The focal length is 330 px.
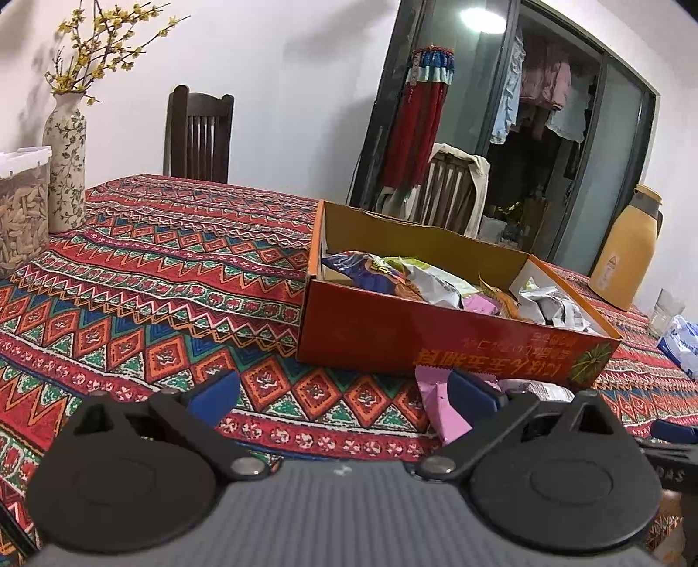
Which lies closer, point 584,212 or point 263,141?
point 263,141

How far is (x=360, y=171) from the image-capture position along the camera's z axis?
1.813m

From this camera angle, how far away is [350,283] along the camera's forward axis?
0.296 meters

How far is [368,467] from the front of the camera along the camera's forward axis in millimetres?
60

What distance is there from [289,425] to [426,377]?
10.9 cm

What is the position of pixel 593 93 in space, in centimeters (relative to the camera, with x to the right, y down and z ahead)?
(235.5, -187.2, 197.8)

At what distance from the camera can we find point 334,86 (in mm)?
1612

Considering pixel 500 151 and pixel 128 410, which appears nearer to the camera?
pixel 128 410

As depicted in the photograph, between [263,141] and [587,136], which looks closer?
[263,141]

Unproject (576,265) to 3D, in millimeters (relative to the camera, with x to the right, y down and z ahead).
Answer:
(1984, -217, 2276)

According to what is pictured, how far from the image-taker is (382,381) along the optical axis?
9.49 inches

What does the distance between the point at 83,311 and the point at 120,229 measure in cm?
20.1

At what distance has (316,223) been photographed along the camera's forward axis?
306 millimetres

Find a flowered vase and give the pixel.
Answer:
(66, 166)

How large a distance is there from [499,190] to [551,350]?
12.435 ft

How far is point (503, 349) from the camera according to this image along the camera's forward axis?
0.236 meters

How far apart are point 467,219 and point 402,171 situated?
467 millimetres

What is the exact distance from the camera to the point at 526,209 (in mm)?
3556
